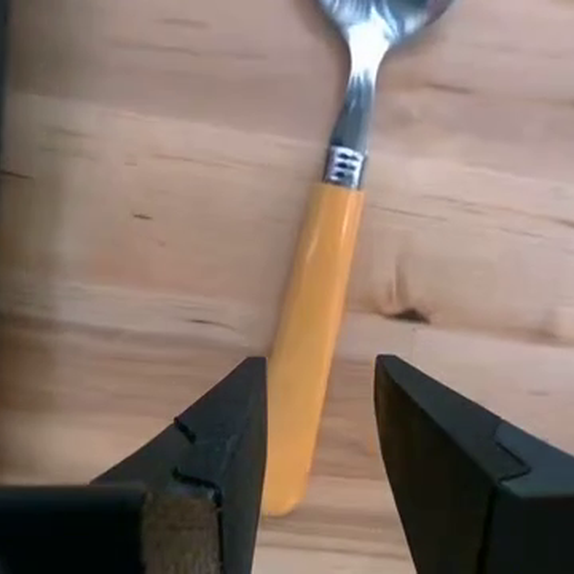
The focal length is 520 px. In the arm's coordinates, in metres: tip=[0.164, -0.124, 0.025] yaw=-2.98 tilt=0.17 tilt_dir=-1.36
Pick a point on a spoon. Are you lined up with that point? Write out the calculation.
Spoon: at (319, 302)
Spot straight below the gripper: (317, 332)
Offset right in the picture ≈ 0.000 m
Offset up in the picture ≈ 0.008 m
Picture right, in the arm's axes = (cos(yaw), sin(yaw)) = (cos(-2.98), sin(-2.98)) = (-0.987, -0.161)
Picture up, in the arm's axes = (-sin(yaw), cos(yaw)) = (0.161, -0.987)
Move = offset right × picture right + offset up × picture up = 0.000 × (-0.987, -0.161) + 0.008 × (0.161, -0.987) = (0.001, -0.008) m
Target = tip + move = (0.164, -0.124) + (0.001, -0.008) = (0.165, -0.132) m
Distance to move = √(0.001² + (-0.008)²) = 0.008 m
Lined up (within 0.02 m)? 0.008 < 0.02, so yes
